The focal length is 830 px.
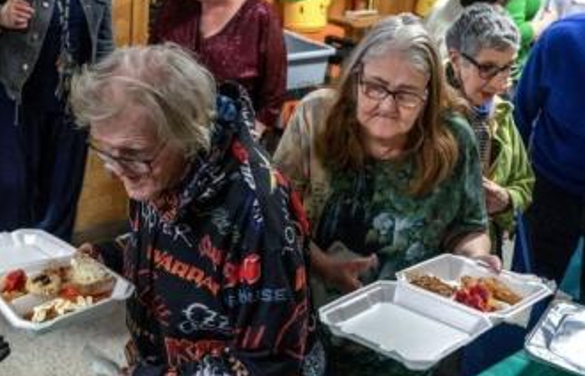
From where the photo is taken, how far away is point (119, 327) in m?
3.37

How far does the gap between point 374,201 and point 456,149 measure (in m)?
0.22

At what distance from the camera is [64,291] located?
2003mm

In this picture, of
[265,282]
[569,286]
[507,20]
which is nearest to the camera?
[265,282]

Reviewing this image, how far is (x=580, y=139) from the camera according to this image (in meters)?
2.55

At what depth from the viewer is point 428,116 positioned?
1.85 metres

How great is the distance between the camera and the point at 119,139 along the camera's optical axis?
1383mm

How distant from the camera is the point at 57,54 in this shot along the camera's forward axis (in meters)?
3.11

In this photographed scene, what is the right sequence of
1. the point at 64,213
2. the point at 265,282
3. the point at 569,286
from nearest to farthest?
the point at 265,282 < the point at 569,286 < the point at 64,213

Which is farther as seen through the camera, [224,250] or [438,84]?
[438,84]

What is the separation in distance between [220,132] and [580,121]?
146 cm

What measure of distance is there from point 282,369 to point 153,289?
0.30m

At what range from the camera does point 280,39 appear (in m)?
3.32

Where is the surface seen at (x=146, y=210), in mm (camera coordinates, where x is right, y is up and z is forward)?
(-271, -41, 1537)

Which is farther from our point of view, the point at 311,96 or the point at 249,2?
the point at 249,2

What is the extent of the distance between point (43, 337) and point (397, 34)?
2.03 metres

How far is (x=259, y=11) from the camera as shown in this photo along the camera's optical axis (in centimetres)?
325

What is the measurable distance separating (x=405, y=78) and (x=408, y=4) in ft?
12.2

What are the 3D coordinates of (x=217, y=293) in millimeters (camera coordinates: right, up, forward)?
(-130, -181, 1429)

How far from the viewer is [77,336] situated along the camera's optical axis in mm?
3232

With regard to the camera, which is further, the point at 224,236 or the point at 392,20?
the point at 392,20

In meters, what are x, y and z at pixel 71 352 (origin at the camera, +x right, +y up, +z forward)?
(-0.83, -0.62, 3.12)

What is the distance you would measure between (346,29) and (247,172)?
11.2ft
